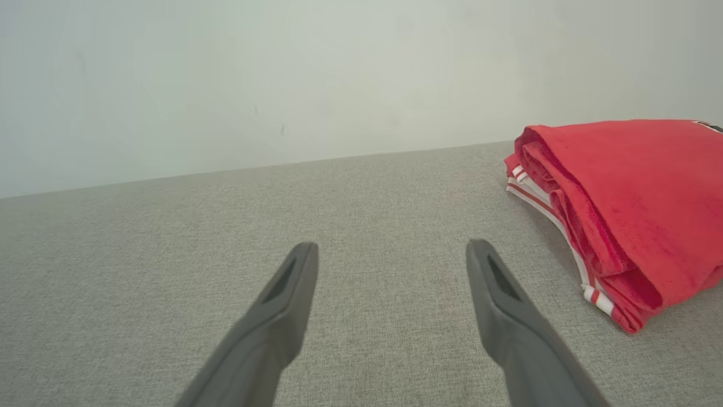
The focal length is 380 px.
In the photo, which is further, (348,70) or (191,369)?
(348,70)

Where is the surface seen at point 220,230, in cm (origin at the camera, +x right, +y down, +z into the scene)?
(-11.7, 2.3, 32.6)

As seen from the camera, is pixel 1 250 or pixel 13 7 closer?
pixel 1 250

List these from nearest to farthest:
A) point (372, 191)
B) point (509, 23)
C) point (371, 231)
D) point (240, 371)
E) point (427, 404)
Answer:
point (240, 371), point (427, 404), point (371, 231), point (372, 191), point (509, 23)

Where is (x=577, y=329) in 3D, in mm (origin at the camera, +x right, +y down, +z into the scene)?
(121, 70, 193)

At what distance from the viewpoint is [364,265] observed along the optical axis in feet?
0.86

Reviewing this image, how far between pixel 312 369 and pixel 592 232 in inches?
6.93

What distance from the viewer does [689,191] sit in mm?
204

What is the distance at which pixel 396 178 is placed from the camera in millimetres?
390

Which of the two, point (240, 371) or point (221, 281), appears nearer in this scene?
point (240, 371)

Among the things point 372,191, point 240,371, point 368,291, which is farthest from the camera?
point 372,191

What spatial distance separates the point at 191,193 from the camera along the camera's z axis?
406 mm

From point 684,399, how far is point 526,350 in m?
0.16

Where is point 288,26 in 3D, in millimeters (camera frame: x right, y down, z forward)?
(-101, -249, 571)

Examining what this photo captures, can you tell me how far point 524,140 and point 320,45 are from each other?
0.39 metres

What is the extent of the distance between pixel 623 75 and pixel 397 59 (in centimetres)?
37.1

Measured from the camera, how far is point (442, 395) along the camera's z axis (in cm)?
17.3

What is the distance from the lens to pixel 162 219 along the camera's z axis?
354mm

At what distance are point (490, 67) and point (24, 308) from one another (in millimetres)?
604

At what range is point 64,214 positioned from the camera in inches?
15.11

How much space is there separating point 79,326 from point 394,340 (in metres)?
0.20

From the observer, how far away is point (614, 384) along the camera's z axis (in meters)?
0.16

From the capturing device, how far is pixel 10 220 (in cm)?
38.9
